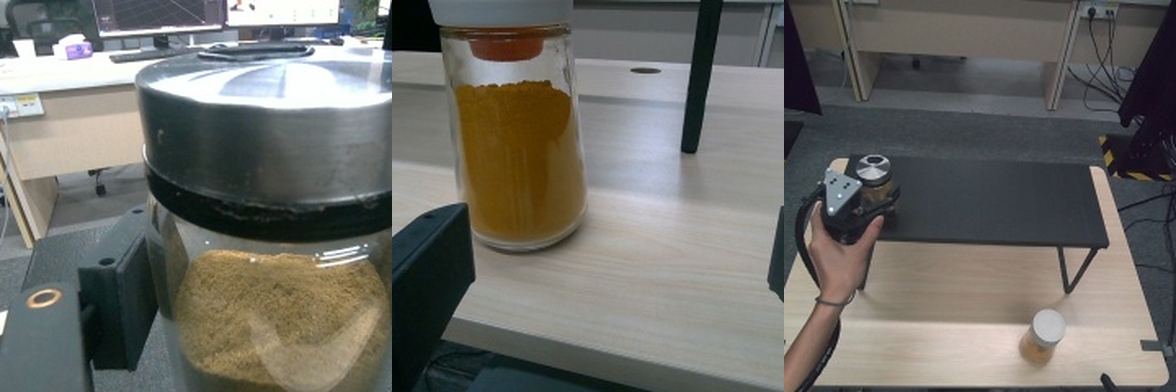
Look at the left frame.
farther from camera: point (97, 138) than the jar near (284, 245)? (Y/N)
Y
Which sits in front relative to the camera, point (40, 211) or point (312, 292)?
point (312, 292)
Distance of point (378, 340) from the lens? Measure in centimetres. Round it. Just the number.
6
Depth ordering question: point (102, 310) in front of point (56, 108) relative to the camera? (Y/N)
Y
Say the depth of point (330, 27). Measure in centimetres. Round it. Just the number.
182
